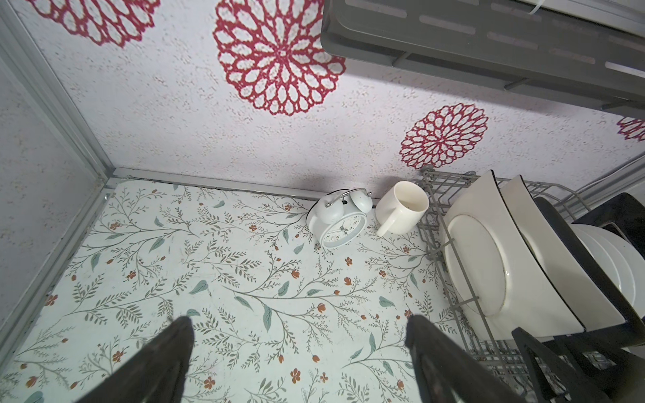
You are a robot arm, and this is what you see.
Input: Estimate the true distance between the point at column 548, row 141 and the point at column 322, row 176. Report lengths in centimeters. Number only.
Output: 47.0
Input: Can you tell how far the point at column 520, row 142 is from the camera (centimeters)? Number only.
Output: 46.5
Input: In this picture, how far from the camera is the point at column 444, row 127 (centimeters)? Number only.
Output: 43.8
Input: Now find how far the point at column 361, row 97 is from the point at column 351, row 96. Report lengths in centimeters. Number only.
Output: 1.8
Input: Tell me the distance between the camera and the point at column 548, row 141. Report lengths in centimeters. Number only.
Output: 45.9
